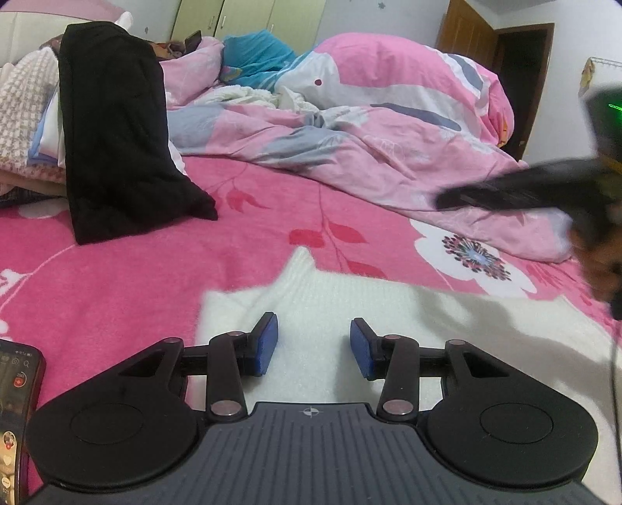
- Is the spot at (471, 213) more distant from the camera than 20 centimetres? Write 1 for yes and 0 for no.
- 1
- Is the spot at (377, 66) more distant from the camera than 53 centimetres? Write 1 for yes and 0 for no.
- 1
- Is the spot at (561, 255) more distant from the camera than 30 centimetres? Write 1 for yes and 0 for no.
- 1
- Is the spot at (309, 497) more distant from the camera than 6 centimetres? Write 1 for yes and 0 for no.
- 0
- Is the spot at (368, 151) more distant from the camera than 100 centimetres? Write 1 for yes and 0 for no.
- 0
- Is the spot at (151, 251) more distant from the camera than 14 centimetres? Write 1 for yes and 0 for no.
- 1
